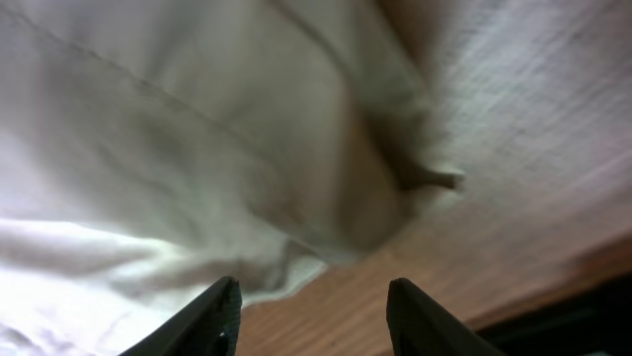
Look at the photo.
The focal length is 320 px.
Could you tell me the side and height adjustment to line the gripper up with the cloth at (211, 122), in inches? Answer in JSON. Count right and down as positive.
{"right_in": -1.0, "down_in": -1.9}
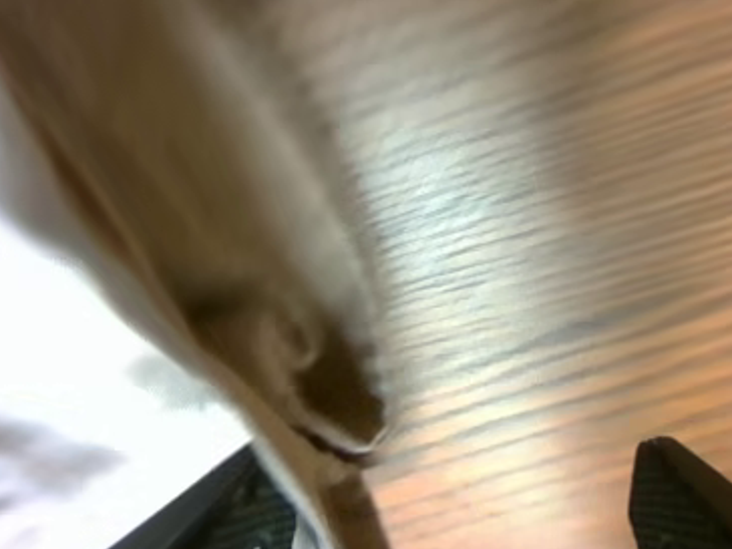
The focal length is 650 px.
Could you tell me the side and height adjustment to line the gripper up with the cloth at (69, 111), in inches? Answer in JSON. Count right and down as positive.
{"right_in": -2.2, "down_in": -1.9}
